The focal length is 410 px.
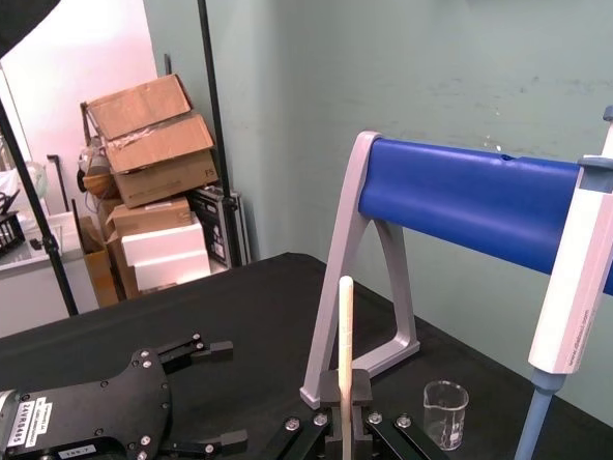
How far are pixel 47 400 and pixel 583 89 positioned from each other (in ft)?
2.341

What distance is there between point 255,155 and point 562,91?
43.08 inches

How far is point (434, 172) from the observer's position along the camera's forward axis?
12.38 inches

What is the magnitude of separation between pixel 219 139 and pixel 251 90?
1.298ft

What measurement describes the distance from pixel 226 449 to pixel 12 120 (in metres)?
2.429

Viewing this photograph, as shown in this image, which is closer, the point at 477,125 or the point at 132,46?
the point at 477,125

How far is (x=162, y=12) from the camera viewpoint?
2.056 m

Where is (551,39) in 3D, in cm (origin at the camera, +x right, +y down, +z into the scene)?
(36.1, -28.0, 58.7)

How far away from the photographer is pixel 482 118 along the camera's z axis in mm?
711

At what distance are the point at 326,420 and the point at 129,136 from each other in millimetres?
1666

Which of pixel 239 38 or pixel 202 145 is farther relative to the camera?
pixel 202 145

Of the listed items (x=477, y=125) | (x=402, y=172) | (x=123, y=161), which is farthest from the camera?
(x=123, y=161)

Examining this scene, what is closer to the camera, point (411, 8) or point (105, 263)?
point (411, 8)

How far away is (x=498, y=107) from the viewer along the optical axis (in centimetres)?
68.0

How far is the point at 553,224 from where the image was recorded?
0.799ft

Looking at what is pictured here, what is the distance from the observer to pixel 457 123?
75.5cm

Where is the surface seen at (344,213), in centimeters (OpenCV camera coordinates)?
(3.6, -1.5, 38.5)

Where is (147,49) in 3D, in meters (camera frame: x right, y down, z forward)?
(-0.906, -1.031, 2.351)

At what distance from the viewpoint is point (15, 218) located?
1.107 meters

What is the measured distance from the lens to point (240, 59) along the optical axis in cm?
143.3

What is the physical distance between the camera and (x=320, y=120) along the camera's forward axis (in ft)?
3.684

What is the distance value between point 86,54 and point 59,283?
1.703 meters

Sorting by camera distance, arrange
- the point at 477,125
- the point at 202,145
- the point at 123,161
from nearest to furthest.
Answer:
1. the point at 477,125
2. the point at 123,161
3. the point at 202,145
